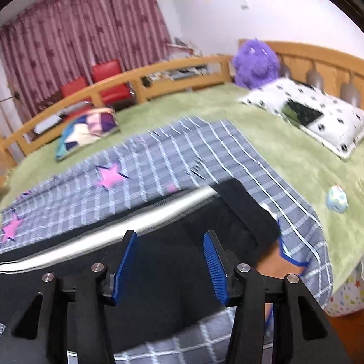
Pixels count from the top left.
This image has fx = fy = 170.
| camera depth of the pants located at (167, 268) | 24.2cm |
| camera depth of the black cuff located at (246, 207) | 26.4cm |
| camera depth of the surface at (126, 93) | 165.4cm |
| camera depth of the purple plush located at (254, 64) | 83.8cm |
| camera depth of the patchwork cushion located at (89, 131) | 74.4cm |
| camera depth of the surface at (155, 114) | 86.0cm |
